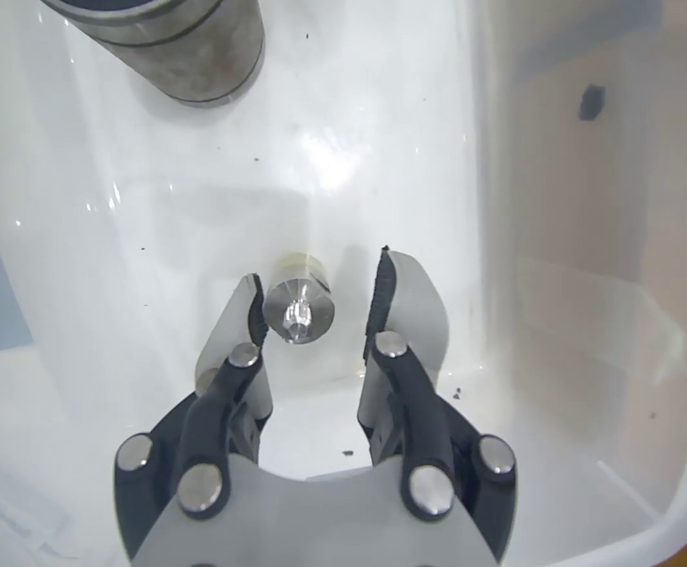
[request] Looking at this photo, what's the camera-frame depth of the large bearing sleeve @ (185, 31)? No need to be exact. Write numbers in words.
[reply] seven centimetres
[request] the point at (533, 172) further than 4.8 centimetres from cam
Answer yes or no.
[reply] yes
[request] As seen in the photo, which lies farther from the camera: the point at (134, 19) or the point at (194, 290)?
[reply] the point at (194, 290)
